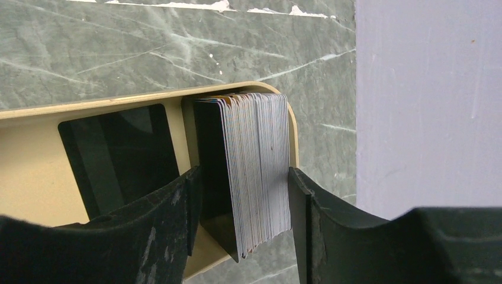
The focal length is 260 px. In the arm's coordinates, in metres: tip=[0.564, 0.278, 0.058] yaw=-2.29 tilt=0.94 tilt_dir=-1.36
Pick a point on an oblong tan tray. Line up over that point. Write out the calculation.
Oblong tan tray: at (41, 199)
Going straight down, the gripper lands at: (245, 172)
Offset right in the image ~ -0.093 m
Offset up in the image ~ -0.006 m
Image right, in the arm's axes = (cos(yaw), sin(yaw)) = (cos(-2.29), sin(-2.29)) = (-0.659, -0.752)
Image up, in the arm's axes = (-sin(yaw), cos(yaw)) = (0.752, -0.659)
Move = offset right * image right + offset up * image up = -0.093 * (-0.659, -0.752) + (-0.006) * (0.752, -0.659) = (0.057, 0.074) m
Target = tip + move = (0.564, 0.278) + (0.057, 0.074) = (0.621, 0.352) m
Length of the move = sqrt(0.057**2 + 0.074**2) = 0.093 m
Lined up before moving (within 0.02 m)? 0.093 >= 0.02, so no
